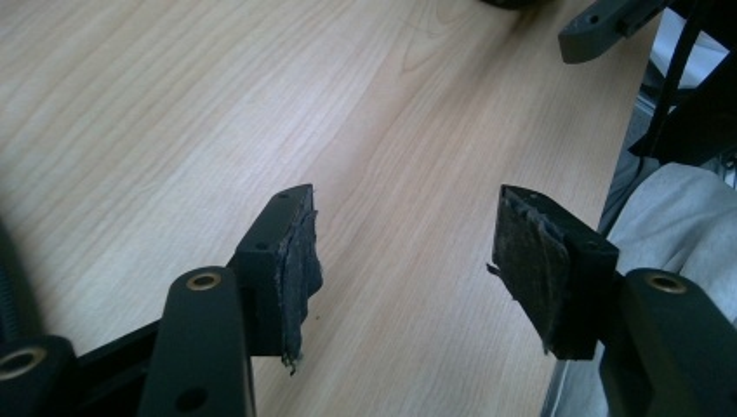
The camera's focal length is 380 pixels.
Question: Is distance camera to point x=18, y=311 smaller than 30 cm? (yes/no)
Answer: Yes

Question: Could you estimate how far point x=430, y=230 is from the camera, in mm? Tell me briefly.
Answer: Measured from the camera, point x=430, y=230 is 171 mm away.

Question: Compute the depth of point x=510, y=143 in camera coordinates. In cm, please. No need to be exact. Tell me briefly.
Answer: Seen from the camera, point x=510, y=143 lies at a depth of 20 cm.

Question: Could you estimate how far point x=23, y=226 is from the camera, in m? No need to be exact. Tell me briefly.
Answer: Point x=23, y=226 is at a depth of 0.14 m.

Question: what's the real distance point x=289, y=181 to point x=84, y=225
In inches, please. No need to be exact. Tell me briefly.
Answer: distance from point x=289, y=181 to point x=84, y=225 is roughly 3 in

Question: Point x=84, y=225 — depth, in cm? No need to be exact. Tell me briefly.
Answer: From the lens, point x=84, y=225 is about 14 cm away.

